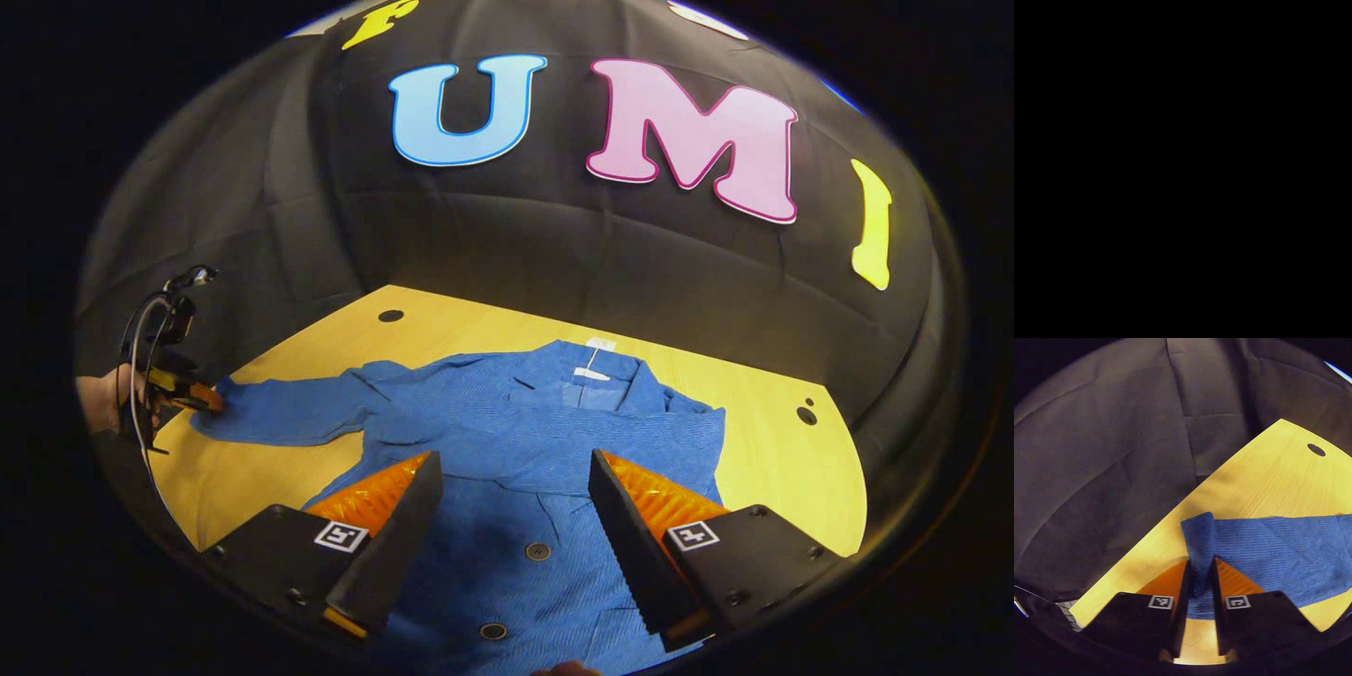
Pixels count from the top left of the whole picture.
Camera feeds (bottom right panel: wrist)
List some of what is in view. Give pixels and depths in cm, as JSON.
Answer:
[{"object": "sleeve", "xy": [1284, 554], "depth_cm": 13.5}]

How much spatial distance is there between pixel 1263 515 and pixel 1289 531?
0.137 feet

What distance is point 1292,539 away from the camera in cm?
14.3

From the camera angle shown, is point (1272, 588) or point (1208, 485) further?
point (1208, 485)

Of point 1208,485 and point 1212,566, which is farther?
point 1208,485

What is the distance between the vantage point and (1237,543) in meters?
0.152

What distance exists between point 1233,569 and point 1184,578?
0.143ft

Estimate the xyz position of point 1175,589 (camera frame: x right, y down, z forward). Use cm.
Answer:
(-0.7, 6.5, 9.0)

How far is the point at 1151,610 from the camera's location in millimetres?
61

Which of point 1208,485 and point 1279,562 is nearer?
point 1279,562

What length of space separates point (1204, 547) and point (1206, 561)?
16 millimetres

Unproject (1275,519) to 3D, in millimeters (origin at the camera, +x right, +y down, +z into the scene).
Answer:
(115, 17, 161)

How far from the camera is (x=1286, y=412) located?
27.5 centimetres

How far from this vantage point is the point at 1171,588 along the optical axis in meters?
0.091

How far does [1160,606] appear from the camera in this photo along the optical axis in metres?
0.065

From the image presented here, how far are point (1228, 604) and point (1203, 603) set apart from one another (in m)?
0.067

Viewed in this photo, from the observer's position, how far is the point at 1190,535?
6.26 inches

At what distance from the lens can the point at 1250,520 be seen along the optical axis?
165 millimetres
